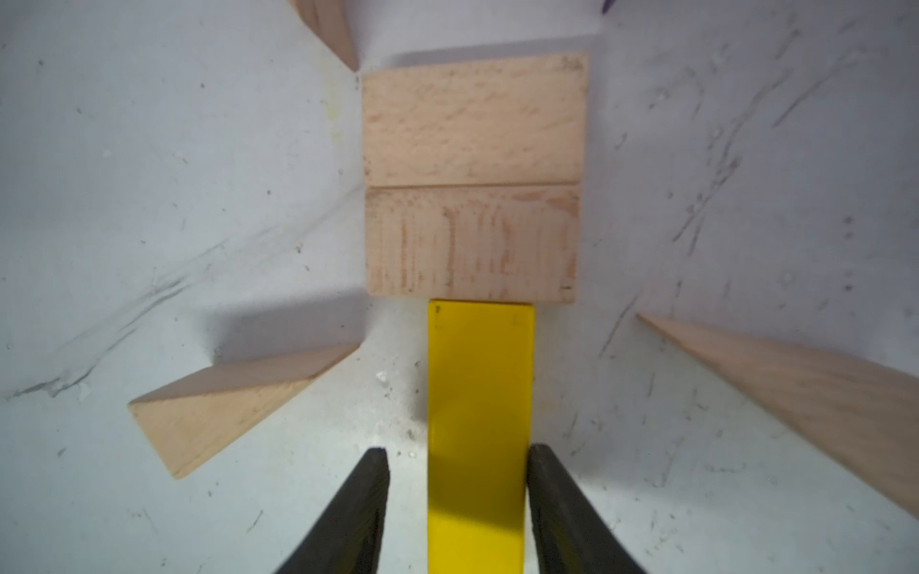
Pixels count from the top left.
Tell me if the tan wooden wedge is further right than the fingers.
no
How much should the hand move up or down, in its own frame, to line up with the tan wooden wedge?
Go 18 mm up.
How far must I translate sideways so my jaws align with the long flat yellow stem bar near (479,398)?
7 mm right to line up with the long flat yellow stem bar.
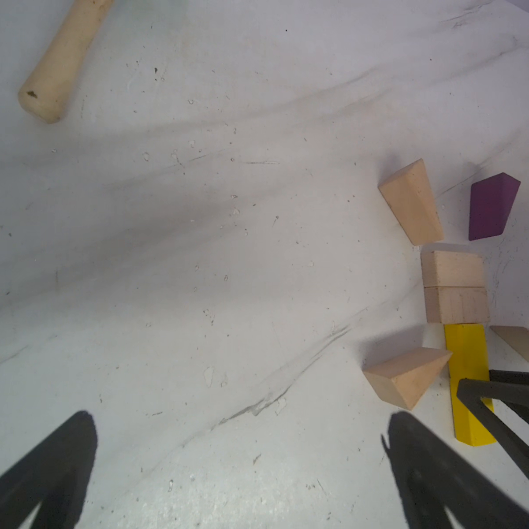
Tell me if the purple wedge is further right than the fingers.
yes
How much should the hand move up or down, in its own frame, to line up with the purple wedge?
Go 6 mm up.
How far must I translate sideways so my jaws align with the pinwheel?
181 mm right to line up with the pinwheel.
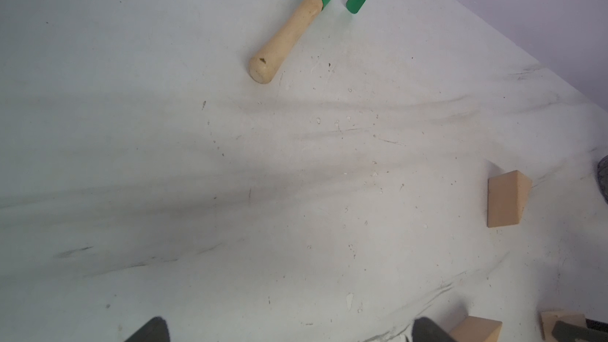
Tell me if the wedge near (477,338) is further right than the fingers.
yes
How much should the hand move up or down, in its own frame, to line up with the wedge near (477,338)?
Go 105 mm down.
